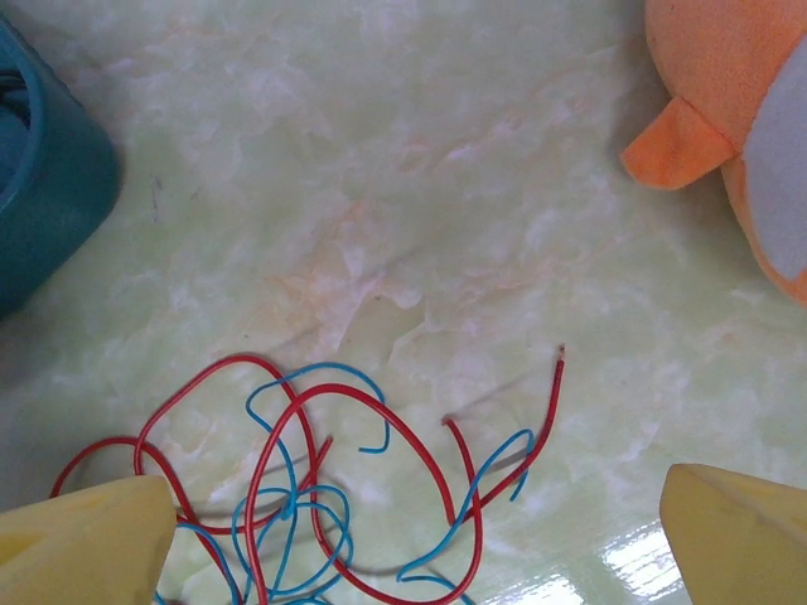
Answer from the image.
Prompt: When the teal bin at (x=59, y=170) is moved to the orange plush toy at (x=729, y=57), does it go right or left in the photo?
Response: Right

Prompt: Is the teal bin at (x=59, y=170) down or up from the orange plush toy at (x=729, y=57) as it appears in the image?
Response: Down

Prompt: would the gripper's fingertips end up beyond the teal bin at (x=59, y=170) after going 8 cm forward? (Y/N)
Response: N

